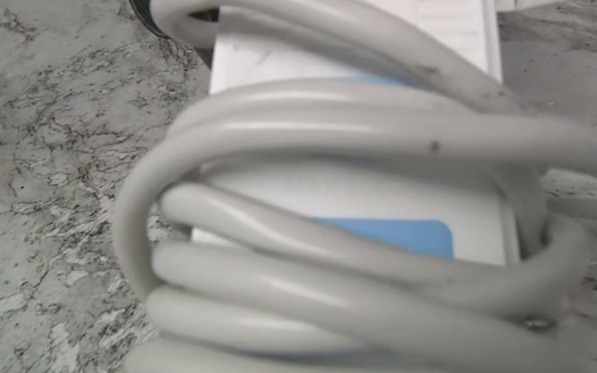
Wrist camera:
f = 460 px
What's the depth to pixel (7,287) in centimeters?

~26.5cm

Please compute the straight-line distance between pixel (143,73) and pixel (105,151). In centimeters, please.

~8.8cm

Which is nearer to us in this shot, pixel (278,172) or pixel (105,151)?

pixel (278,172)

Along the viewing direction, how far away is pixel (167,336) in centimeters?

~7.6cm

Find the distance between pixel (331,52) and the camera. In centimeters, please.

~8.1cm

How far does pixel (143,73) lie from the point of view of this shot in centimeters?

~38.8cm

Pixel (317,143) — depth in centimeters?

~6.7cm

